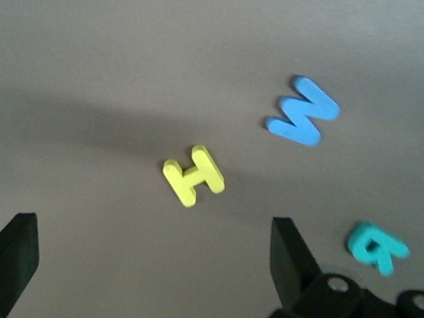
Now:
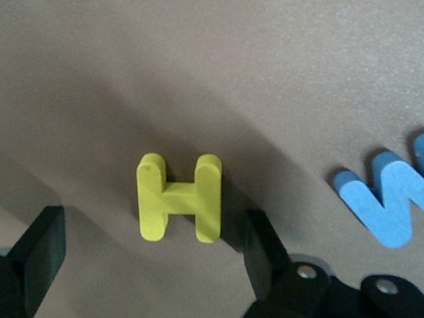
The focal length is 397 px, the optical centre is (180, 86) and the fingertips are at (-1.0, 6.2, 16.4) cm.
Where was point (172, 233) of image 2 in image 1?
[200, 197]
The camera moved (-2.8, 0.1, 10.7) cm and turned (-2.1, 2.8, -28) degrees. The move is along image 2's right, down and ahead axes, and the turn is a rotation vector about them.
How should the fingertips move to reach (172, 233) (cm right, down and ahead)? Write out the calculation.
Same point in image 1: (200, 197)
Lens distortion: small
Corrected for the turn = (200, 197) rotated by (2.1, -2.8, 28) degrees = (131, 174)
Parallax in y = 174 - 233 = -59 px
Pixels from centre = 174 - 86 = 88 px
Depth = (focal length · move down - pixels from centre · move ahead) / parallax = (397 · 0.1 - 88 · 10.7) / (-59) = (39.7 - 941.6) / (-59) = -901.9 / (-59) = 15.3 cm
Right of the camera = (x - centre x) · depth / focal length = (172 - 180) · 15.3 / 397 = -0.3 cm
Down from the camera = (y - centre y) · depth / focal length = (233 - 86) · 15.3 / 397 = 5.7 cm
Offset = (right, down, depth) - fingertips = (-0.3, 5.7, 15.3) - (-1.0, 6.2, 16.4) = (0.7, -0.5, -1.1) cm
Between the fingers? yes
